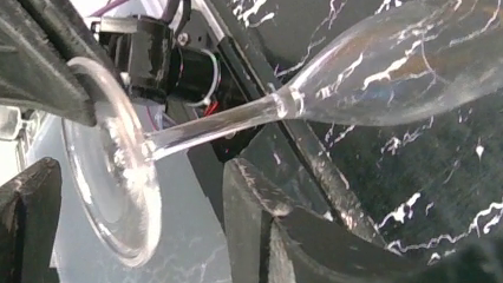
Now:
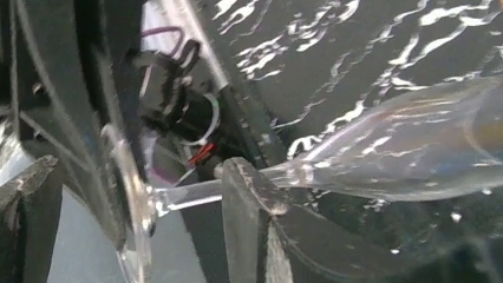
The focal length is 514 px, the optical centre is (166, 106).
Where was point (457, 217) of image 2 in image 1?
[480, 150]
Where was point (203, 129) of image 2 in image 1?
[206, 87]
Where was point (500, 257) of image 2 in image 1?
on the gripper
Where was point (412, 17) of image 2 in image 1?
out of view
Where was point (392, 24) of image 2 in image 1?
out of view
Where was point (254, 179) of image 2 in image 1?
on the gripper
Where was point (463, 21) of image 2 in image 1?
out of view
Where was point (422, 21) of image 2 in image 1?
out of view
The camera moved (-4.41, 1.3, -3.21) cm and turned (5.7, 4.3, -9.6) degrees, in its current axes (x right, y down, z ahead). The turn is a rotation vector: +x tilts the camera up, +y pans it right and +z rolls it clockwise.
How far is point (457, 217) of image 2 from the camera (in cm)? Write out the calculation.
In image 1: (480, 150)
Lens distortion: small
Corrected for the turn = (480, 150) rotated by (-5.7, -4.3, 9.6) degrees = (419, 247)
Disparity in x = 419 − 457 = -38 px
Pixels from centre = 419 − 166 = 253 px
Depth = (focal length × move right − pixels from centre × move ahead) / disparity = (514 × (-4.41) − 253 × (-3.21)) / (-38) = (-2266.74 − (-812.13)) / (-38) = -1454.61 / (-38) = 38.3 cm
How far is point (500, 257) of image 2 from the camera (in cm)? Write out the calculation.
In image 1: it moves with the camera, so can't triangulate
Depth by eye ≈ 3.3 cm
